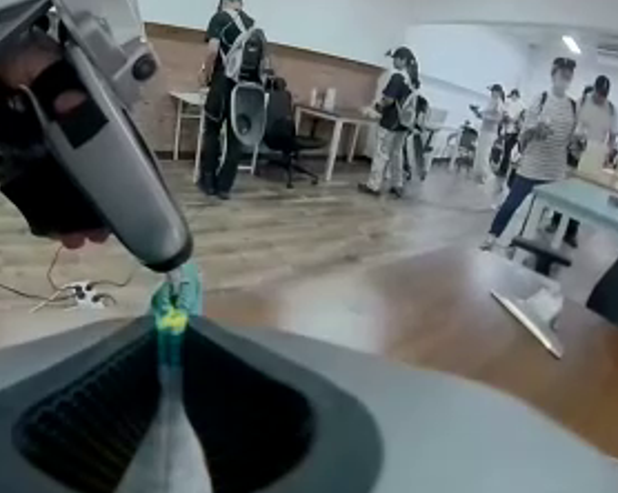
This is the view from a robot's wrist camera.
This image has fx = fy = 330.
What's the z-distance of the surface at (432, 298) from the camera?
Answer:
0.58 m.
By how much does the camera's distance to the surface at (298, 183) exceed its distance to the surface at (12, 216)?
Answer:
1.94 m.
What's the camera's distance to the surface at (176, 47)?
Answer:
2.63 m.
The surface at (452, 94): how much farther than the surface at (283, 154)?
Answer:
0.97 m.
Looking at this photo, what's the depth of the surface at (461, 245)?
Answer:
0.82 m.
